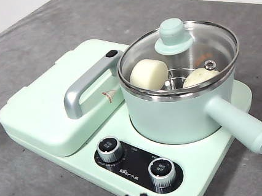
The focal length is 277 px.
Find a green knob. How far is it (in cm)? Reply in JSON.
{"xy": [171, 35], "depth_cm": 32.7}
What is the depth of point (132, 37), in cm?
71.2
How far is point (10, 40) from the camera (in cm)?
84.0
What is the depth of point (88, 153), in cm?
40.1
